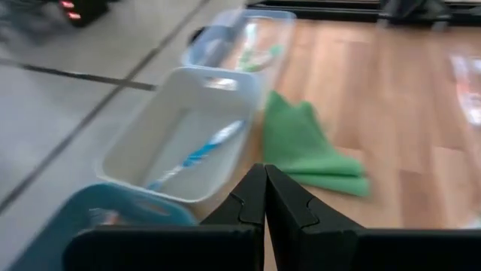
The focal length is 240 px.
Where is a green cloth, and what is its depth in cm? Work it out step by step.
Location: (312, 150)
Endpoints: (263, 129), (359, 161)
Size in pixels = sqrt((359 - 263)**2 + (161 - 129)**2) = 101 px
Actual size ~ 13.0 cm
Depth = focal length * actual size / size in pixels = 240 * 13.0 / 101 = 30.9 cm
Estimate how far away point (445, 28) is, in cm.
50.0
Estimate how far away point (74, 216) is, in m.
0.235
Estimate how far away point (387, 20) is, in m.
0.529
